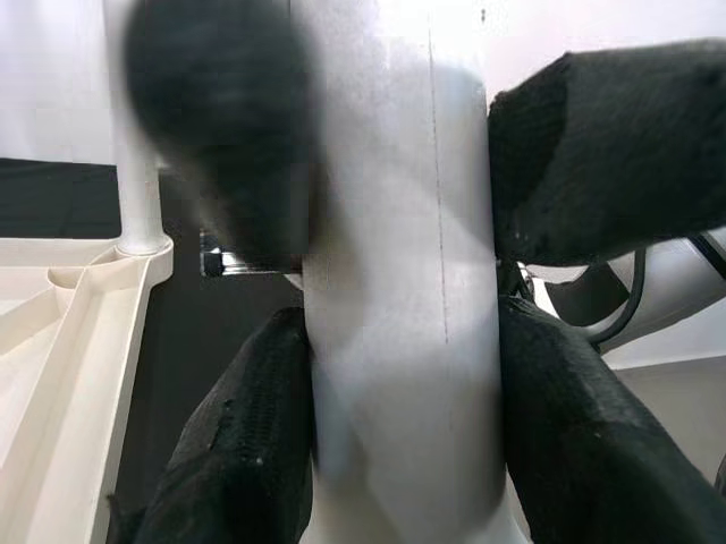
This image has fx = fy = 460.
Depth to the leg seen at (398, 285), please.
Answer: Looks like 3 in.
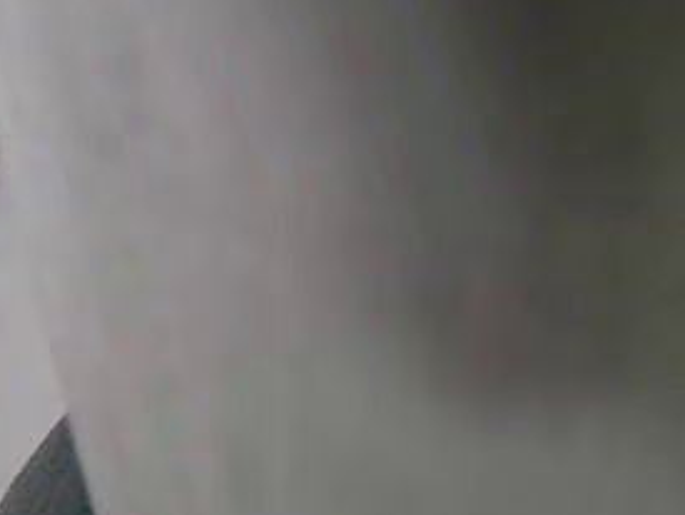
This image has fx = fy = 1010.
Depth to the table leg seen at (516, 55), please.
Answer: Looks like 2 in.
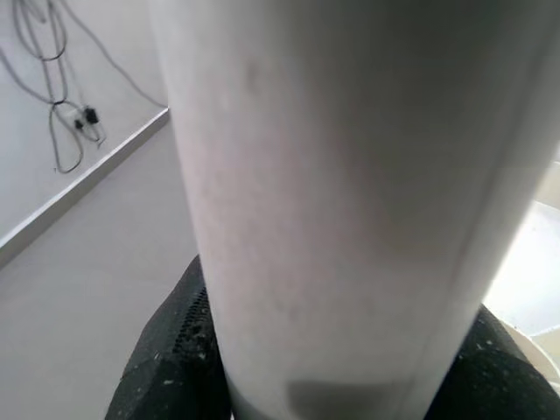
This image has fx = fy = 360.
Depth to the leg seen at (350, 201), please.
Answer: Looks like 2 in.
